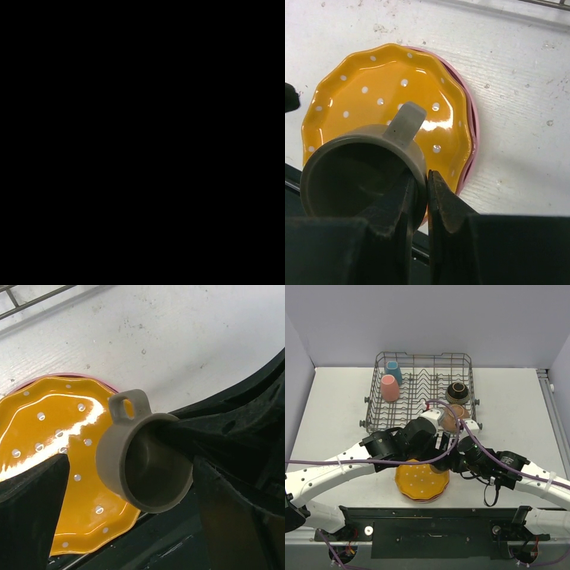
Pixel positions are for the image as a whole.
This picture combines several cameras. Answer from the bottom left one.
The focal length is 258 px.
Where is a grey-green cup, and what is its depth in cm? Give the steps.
Location: (144, 463)
Endpoints: (109, 427), (188, 488)
Span in the image = √((188 - 109)² + (488 - 427)²) = 100 px
True span ≈ 7.1 cm
Distance = focal length · true span / span in the image = 258 · 7.1 / 100 = 18.3 cm
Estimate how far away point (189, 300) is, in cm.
36.2
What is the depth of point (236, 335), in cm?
38.5
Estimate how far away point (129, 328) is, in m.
0.345
